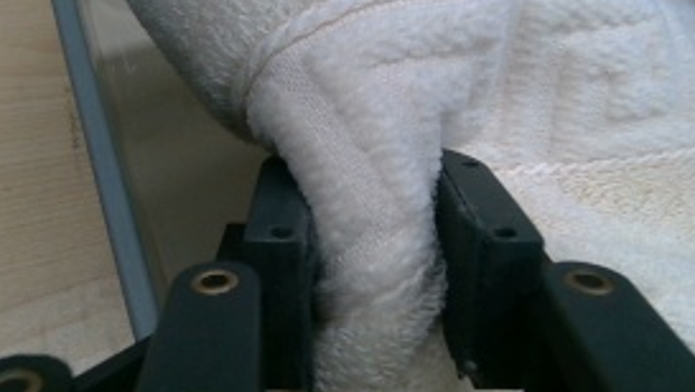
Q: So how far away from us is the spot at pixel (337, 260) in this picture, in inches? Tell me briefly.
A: Relative to the camera, the spot at pixel (337, 260) sits at a depth of 3.5 inches.
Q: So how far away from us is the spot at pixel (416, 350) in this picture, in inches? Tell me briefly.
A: Relative to the camera, the spot at pixel (416, 350) sits at a depth of 3.6 inches.
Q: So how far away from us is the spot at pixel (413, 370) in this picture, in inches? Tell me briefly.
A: Relative to the camera, the spot at pixel (413, 370) sits at a depth of 3.6 inches.
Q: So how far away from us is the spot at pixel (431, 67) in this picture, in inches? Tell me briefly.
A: Relative to the camera, the spot at pixel (431, 67) sits at a depth of 3.9 inches.
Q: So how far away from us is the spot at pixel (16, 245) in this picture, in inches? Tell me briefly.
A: Relative to the camera, the spot at pixel (16, 245) sits at a depth of 6.9 inches.
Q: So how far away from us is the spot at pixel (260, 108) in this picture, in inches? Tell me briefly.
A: Relative to the camera, the spot at pixel (260, 108) sits at a depth of 3.6 inches.
